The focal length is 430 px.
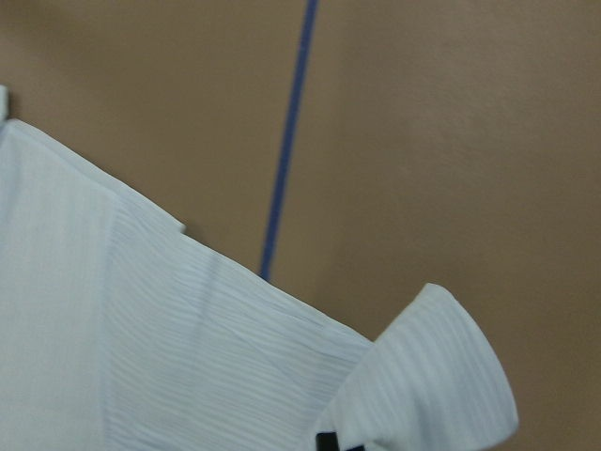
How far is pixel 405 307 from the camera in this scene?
1.027 feet

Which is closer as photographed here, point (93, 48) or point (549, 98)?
point (549, 98)

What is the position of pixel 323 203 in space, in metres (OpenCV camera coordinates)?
(0.017, -0.016, 0.339)

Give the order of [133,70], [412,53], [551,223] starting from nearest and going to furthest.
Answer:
[551,223] < [412,53] < [133,70]

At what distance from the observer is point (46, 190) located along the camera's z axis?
15.55 inches

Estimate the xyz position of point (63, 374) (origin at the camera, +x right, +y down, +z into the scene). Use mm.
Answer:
(-192, 121, 349)

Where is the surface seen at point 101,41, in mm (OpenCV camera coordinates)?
(-191, -174, 414)

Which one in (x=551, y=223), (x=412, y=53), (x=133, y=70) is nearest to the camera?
(x=551, y=223)

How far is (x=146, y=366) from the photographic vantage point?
1.134ft

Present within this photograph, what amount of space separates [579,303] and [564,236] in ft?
0.151

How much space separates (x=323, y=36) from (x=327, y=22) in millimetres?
13

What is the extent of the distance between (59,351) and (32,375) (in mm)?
32

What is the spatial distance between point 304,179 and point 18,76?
1.034 feet

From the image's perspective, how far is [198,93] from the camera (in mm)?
382

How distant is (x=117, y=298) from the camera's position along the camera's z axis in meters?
0.352

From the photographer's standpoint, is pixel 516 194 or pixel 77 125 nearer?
pixel 516 194

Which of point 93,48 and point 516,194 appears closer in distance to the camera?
point 516,194

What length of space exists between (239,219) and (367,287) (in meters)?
0.115

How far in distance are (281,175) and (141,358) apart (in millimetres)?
185

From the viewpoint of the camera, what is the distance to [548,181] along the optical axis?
0.306 m

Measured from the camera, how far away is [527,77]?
32.1 cm

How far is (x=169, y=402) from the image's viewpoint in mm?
337

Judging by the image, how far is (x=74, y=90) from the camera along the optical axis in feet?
1.348
